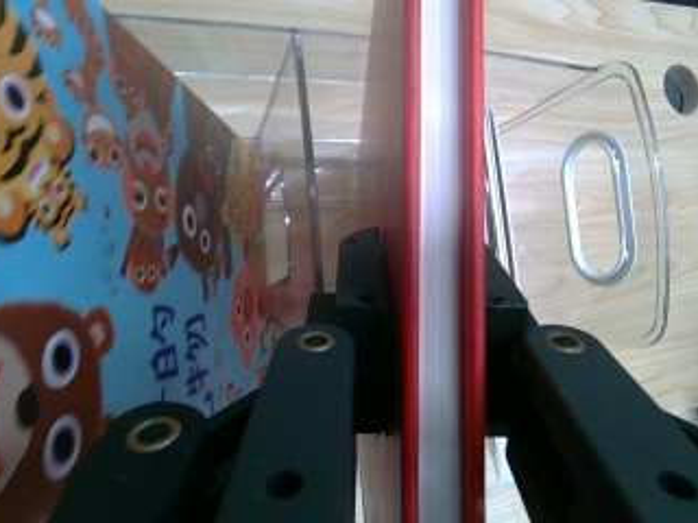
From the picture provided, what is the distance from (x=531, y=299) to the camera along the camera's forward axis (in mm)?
366

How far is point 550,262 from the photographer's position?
0.37 metres

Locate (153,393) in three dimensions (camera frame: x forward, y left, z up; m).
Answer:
(0.141, 0.058, -0.039)

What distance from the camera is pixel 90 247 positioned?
0.12m

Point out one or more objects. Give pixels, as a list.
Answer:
- clear acrylic book holder (607, 205)

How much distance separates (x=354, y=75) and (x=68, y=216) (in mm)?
159

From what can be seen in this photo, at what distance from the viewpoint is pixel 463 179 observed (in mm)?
75

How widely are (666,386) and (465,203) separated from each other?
1.420ft

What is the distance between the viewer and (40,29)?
0.338 feet

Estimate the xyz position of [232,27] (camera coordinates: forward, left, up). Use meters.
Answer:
(0.187, 0.046, 0.093)

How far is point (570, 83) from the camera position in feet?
0.83

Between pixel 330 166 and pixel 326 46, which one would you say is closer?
pixel 326 46

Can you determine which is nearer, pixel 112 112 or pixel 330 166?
pixel 112 112

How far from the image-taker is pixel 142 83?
14.8 cm

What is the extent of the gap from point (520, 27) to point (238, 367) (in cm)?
35.4

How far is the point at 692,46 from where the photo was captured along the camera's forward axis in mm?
451

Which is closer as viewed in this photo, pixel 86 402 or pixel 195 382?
pixel 86 402

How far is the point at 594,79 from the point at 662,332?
0.13 meters
